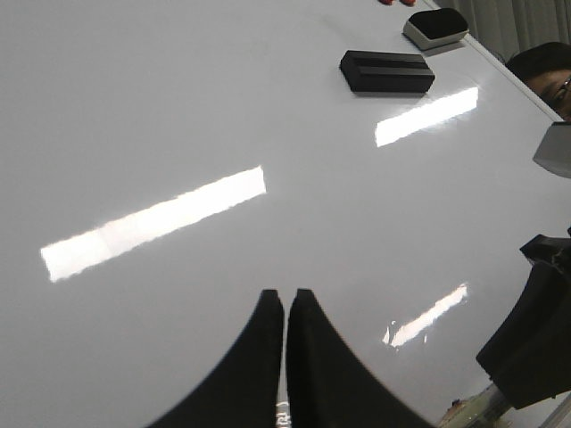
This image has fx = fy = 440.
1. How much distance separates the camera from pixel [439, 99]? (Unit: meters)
about 0.626 m
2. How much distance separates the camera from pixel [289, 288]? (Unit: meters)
about 0.379 m
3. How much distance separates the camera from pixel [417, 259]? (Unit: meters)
about 0.438 m
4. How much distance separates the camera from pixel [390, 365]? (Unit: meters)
about 0.367 m
